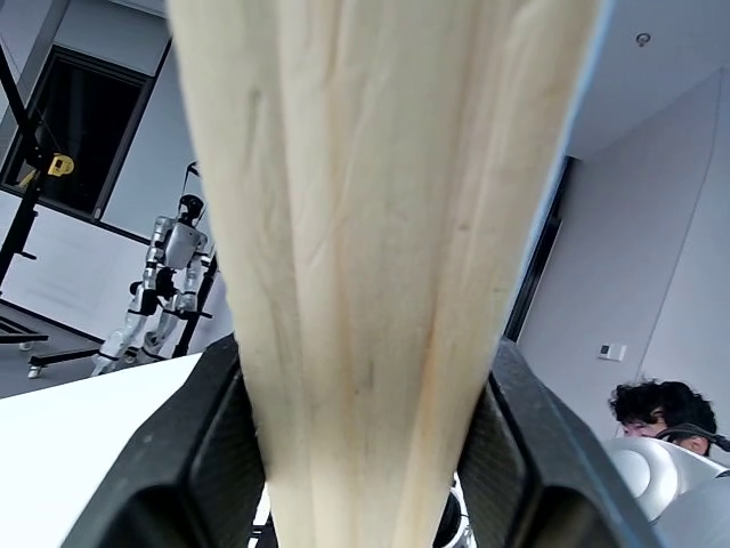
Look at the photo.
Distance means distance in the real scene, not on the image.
The distance of the point at [391, 436] from the point at [267, 450] is about 2.7cm.
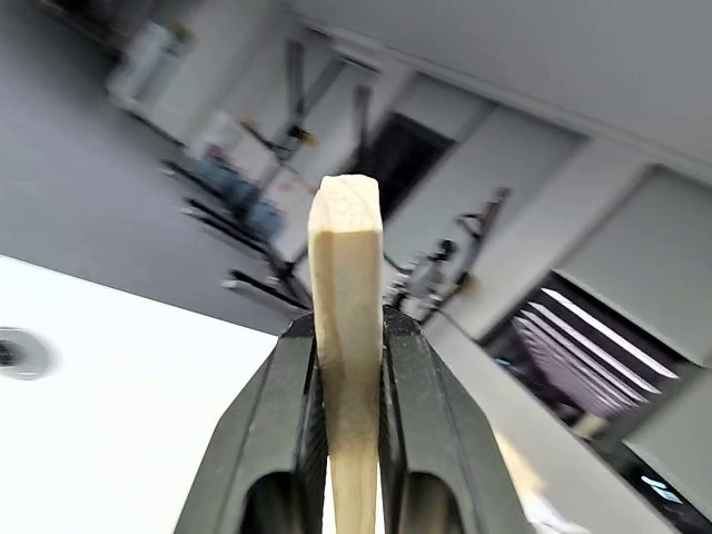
The distance of the point at [267, 386] from the leg at pixel [346, 244] is about 3.3cm.
